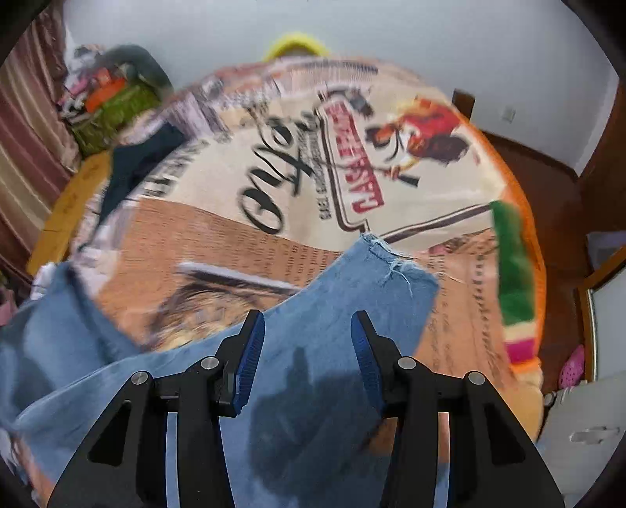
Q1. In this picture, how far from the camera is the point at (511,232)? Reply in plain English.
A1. It's 7.2 inches away.

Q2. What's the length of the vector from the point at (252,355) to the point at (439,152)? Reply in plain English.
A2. roughly 12.6 inches

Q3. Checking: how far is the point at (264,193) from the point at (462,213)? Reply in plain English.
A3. I'd say 8.8 inches.

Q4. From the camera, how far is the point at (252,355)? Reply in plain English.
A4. Its depth is about 3.5 inches.

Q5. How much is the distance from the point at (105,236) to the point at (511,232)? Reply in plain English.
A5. That's roughly 18.9 inches.

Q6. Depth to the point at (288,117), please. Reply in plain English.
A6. Depth: 15.1 inches.

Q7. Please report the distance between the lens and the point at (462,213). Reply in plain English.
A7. 8.6 inches, roughly.

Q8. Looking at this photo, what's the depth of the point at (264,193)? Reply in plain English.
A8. The camera is 10.7 inches from the point at (264,193).

